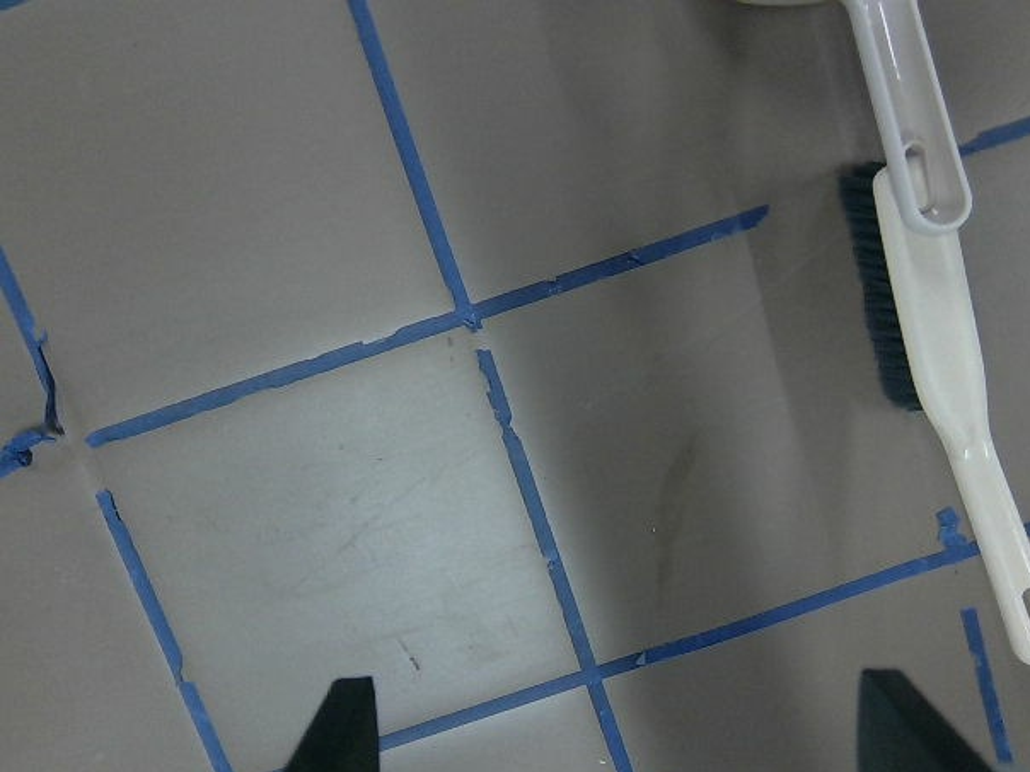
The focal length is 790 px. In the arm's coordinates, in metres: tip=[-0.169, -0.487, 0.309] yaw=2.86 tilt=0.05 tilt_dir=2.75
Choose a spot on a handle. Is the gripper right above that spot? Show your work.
Handle: at (892, 43)
Where the gripper would land: (551, 445)
Error right in the picture ≈ 0.170 m
Error up in the picture ≈ 0.208 m
Picture right, in the arm's axes = (cos(yaw), sin(yaw)) = (cos(2.86), sin(2.86)) = (-0.961, 0.278)
Picture up, in the arm's axes = (-sin(yaw), cos(yaw)) = (-0.278, -0.961)
Move = error right × picture right + error up × picture up = 0.170 × (-0.961, 0.278) + 0.208 × (-0.278, -0.961) = (-0.221, -0.153) m
Target = tip + move = (-0.169, -0.487) + (-0.221, -0.153) = (-0.390, -0.640) m
Distance to move = √((-0.221)² + (-0.153)²) = 0.269 m
Lined up (within 0.02 m)? 0.269 ≥ 0.02, so no
